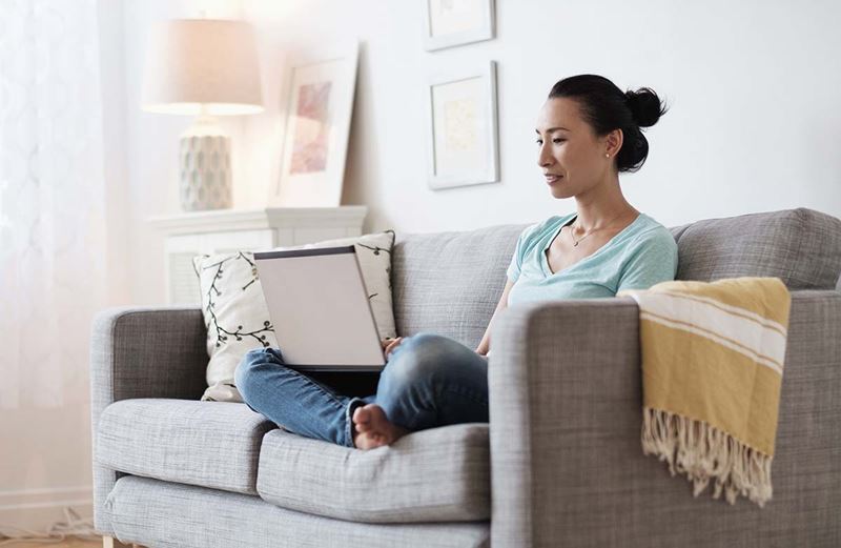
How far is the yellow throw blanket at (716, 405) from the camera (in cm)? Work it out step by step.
Opposite edges: (730, 278), (730, 503)
Physical size ≈ 37.1 cm
Size in the image = 503 − 278 = 225 px
Focal length ≈ 1250 px
Depth = focal length × physical size / size in the image = 1250 × 37.1 / 225 = 206.1 cm
